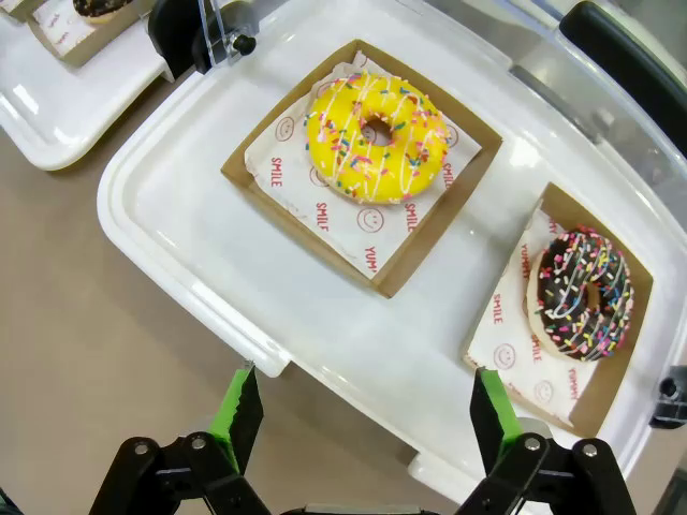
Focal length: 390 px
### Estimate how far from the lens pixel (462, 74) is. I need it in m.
Approx. 0.284 m

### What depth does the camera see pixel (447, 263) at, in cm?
Approx. 25.7 cm

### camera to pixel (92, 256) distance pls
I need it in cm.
Approx. 23.8 cm

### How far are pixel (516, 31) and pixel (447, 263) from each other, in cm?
Approx. 19.7 cm

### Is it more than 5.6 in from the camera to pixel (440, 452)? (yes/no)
Yes

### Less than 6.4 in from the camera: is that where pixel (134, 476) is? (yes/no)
Yes

